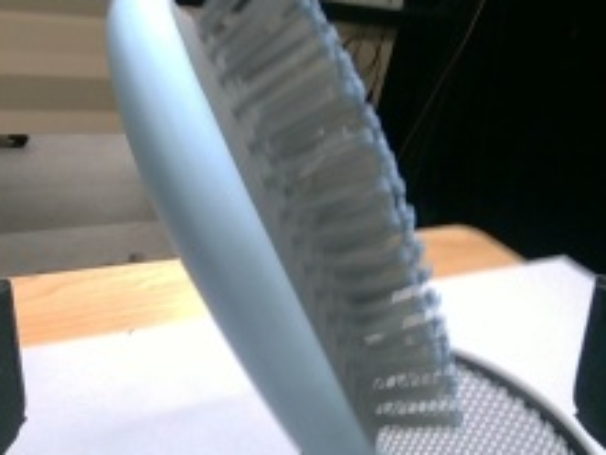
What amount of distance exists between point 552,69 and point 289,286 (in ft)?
4.676

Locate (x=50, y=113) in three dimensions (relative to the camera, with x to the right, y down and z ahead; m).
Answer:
(-0.555, -0.251, 1.265)

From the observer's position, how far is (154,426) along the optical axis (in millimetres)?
270

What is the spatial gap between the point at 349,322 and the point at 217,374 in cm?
21.8

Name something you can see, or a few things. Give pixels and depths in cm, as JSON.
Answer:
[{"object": "brush", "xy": [259, 253], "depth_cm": 9.0}]

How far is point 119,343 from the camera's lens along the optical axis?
12.38 inches

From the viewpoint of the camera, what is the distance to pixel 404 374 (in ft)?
0.385

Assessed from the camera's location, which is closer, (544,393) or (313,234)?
(313,234)

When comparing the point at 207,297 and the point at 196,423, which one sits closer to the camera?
the point at 207,297

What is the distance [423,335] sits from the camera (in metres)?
0.114

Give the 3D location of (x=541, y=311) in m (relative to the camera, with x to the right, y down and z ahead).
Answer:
(0.176, 0.063, 0.461)

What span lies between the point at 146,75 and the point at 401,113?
1397mm

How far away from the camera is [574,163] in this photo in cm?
133.1

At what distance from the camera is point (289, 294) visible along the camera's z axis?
3.75 inches

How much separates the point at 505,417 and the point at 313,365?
124 millimetres

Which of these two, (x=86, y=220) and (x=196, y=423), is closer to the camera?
(x=196, y=423)

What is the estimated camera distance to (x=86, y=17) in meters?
1.199

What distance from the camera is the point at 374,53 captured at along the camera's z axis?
1.634 m
